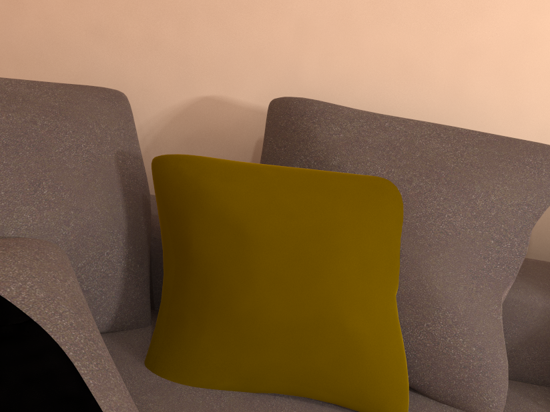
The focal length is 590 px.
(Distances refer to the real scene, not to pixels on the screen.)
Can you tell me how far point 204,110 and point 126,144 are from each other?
1.32 feet

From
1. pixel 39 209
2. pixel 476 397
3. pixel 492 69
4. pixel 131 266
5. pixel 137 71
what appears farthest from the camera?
pixel 137 71

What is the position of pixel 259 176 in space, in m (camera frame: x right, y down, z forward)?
(-0.03, -0.06, 1.26)

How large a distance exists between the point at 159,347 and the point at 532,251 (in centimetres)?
120

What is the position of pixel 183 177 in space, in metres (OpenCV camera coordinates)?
(-0.19, -0.06, 1.24)

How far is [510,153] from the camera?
1.39 meters

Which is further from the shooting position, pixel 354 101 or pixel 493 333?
pixel 354 101

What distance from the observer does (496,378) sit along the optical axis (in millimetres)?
1259

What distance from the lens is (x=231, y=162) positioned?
1.28 m

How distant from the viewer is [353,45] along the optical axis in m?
1.70

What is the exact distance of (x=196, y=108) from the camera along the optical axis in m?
1.81

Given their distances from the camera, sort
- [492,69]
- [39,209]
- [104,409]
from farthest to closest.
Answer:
[492,69] > [39,209] > [104,409]

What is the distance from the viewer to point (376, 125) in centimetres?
145

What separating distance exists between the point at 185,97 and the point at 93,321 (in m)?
0.93

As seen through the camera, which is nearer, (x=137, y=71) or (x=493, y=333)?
(x=493, y=333)

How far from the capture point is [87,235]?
4.04ft

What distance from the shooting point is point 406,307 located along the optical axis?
127 cm

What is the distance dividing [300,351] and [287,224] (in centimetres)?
25

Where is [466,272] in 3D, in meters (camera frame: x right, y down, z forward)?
(0.41, 0.14, 1.27)

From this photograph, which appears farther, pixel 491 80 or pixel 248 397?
pixel 491 80

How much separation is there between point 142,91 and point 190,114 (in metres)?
0.16

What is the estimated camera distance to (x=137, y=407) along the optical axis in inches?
43.4

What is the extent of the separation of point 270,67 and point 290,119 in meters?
0.31
